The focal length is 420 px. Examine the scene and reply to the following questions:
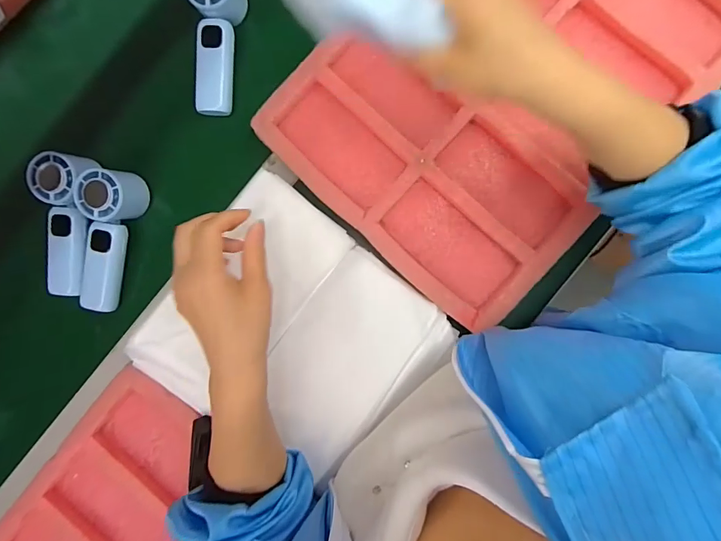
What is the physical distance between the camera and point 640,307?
0.266m

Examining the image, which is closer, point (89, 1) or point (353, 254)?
point (353, 254)

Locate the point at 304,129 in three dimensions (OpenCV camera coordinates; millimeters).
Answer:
(-61, -151, 445)

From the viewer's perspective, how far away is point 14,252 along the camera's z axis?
0.521 meters

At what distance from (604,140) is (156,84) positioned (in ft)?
1.569

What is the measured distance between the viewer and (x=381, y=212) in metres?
0.436

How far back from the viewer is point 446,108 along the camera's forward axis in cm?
43.4

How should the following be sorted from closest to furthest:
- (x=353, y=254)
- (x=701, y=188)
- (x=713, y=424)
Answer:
(x=713, y=424)
(x=701, y=188)
(x=353, y=254)

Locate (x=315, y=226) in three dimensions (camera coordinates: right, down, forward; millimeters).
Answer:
(-47, -46, 425)

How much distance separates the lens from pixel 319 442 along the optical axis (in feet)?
1.389

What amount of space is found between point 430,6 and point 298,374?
33.3 centimetres

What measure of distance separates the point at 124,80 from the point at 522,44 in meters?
0.429

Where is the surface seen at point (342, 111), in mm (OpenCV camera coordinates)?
(-20, -169, 443)

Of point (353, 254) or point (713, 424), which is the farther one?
point (353, 254)

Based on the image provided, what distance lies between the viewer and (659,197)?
0.304m

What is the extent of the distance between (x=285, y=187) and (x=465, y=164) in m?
0.189

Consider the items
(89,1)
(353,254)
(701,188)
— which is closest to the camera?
(701,188)

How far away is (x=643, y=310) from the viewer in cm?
26.4

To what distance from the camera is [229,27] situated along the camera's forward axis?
0.449 metres

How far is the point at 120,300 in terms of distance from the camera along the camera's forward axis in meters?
0.475

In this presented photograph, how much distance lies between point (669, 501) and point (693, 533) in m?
0.011

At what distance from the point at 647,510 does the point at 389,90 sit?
391 mm
